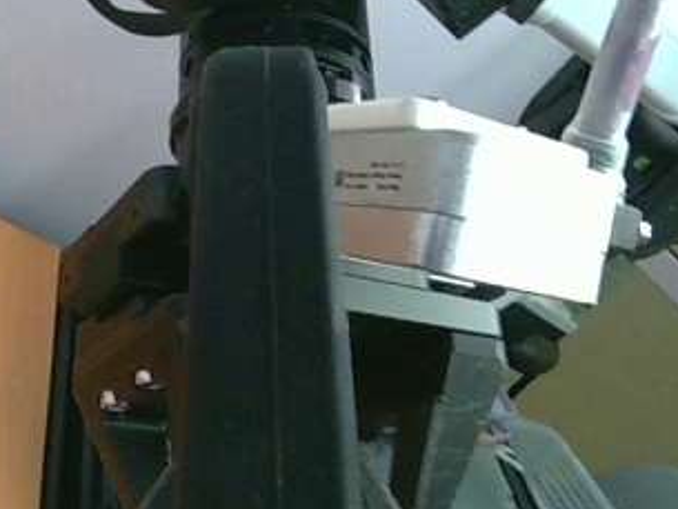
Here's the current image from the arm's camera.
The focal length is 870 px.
<question>What distance is the black case at 261,330 from the camera at?
a: 4.7 centimetres
b: 3.1 centimetres
c: 7.1 centimetres
d: 2.0 centimetres</question>
<answer>c: 7.1 centimetres</answer>
<question>What's the distance to the point at 50,354 from the camera position?
a: 201.0 centimetres
b: 111.6 centimetres
c: 62.0 centimetres
d: 34.4 centimetres</question>
<answer>c: 62.0 centimetres</answer>
<question>depth check: the point at 463,407 vs the point at 339,356, which is farther
a: the point at 463,407
b: the point at 339,356</question>
<answer>a: the point at 463,407</answer>
